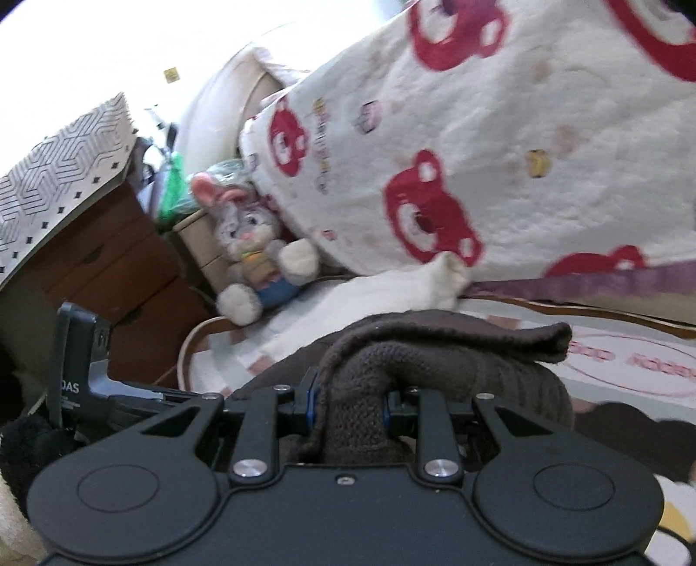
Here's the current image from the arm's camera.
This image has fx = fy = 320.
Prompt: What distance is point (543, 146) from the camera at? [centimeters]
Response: Estimated at 35.8 centimeters.

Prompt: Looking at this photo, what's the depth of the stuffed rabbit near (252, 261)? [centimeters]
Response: I'd estimate 86.9 centimeters.

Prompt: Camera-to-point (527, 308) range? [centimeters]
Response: Around 51.3 centimeters.

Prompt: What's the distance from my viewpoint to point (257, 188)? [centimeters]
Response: That's 101.2 centimeters.

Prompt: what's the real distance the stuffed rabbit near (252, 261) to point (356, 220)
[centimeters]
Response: That's roughly 30.5 centimeters.

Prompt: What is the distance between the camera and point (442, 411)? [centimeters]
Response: 8.2 centimeters from the camera.

